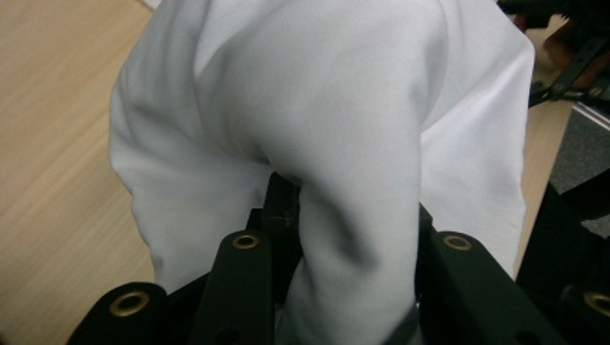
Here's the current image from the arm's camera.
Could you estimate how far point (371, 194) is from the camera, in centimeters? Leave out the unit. 6.6
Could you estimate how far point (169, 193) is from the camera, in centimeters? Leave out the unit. 11.0
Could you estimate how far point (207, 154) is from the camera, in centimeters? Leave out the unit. 10.7
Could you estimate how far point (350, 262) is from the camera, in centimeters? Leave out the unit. 6.9
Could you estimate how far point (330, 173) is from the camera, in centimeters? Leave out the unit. 7.0
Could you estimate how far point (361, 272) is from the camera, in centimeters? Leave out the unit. 6.8
